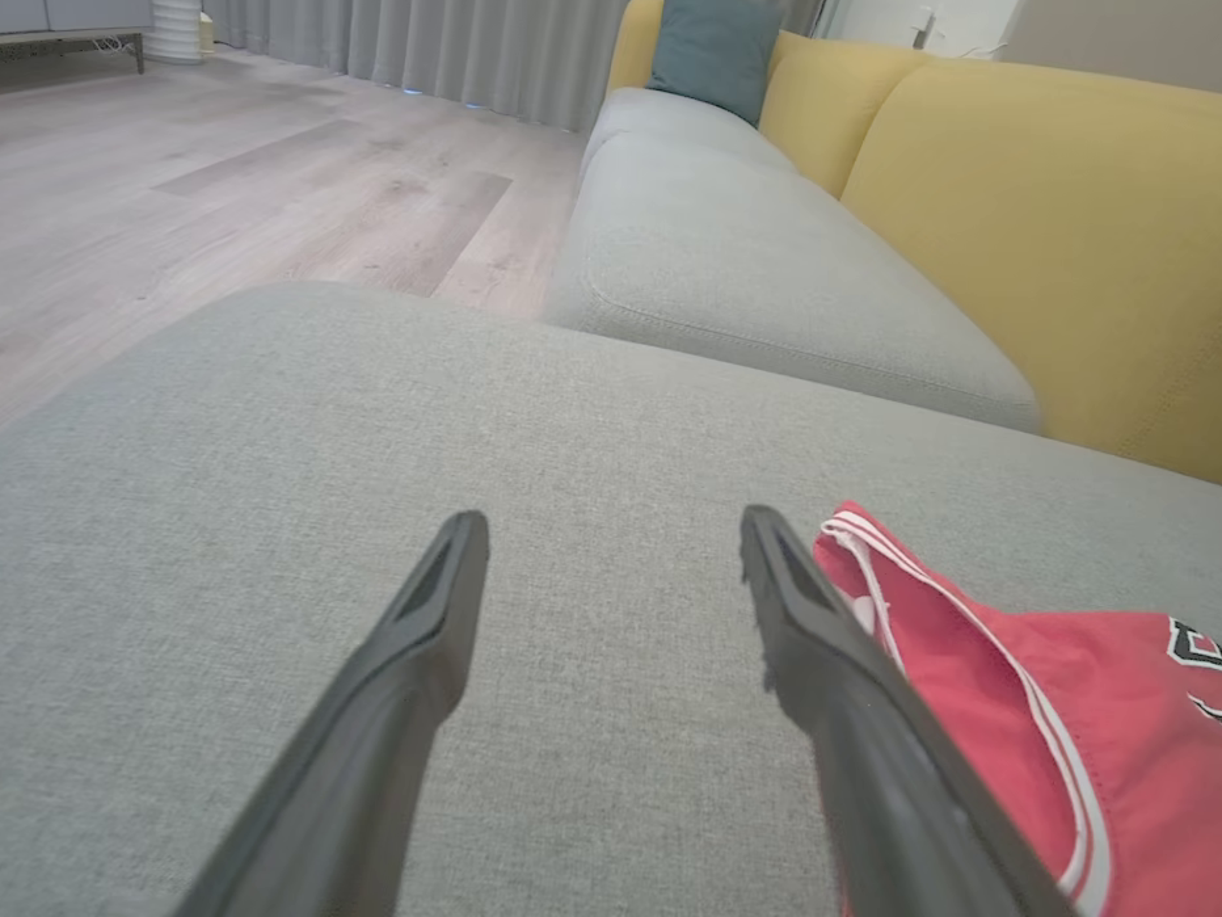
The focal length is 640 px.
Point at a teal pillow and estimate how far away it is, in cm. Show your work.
Pixel: (719, 29)
Edge pixels: (659, 35), (768, 60)
Size in pixels = sqrt((768 - 659)^2 + (60 - 35)^2) = 112 px
Real size ≈ 43.4 cm
Depth = focal length * real size / size in pixels = 640 * 43.4 / 112 = 248.0 cm
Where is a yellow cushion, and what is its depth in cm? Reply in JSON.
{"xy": [1184, 239], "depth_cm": 62.7}
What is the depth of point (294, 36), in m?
3.21
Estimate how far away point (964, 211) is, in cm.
102.1
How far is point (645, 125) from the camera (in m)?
1.61
